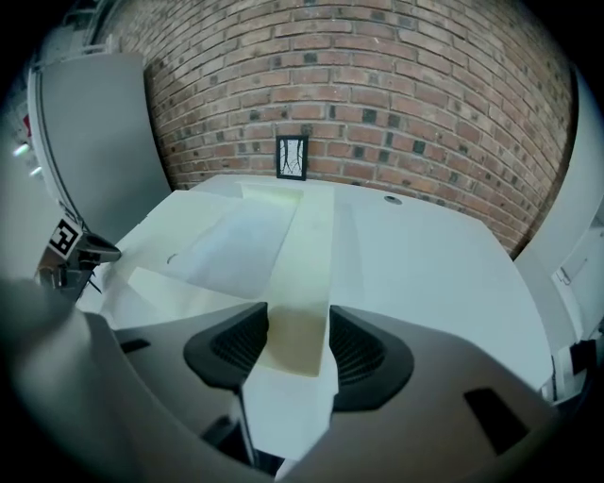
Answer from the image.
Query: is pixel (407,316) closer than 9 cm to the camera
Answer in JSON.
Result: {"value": false}
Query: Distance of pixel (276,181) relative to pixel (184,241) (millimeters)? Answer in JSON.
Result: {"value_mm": 358}
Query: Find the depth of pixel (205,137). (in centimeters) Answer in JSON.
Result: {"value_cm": 48.1}
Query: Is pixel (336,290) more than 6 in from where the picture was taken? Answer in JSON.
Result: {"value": true}
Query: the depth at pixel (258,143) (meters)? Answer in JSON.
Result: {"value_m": 0.468}
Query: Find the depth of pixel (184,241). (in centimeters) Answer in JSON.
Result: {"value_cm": 24.3}
